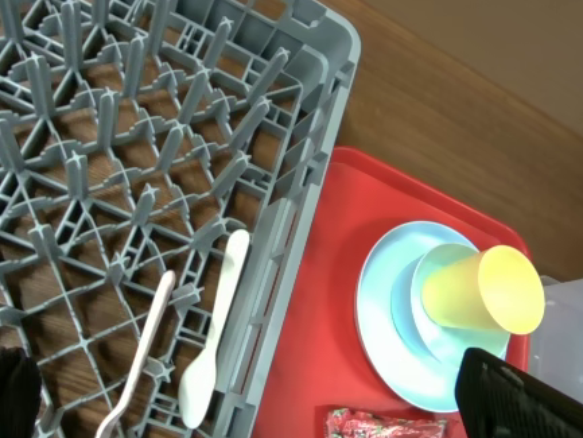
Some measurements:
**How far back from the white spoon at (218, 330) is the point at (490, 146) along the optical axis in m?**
0.229 metres

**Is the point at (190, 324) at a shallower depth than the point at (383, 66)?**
yes

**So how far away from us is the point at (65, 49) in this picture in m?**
0.337 metres

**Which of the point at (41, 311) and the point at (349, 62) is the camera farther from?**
the point at (349, 62)

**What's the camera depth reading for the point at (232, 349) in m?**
0.324 metres

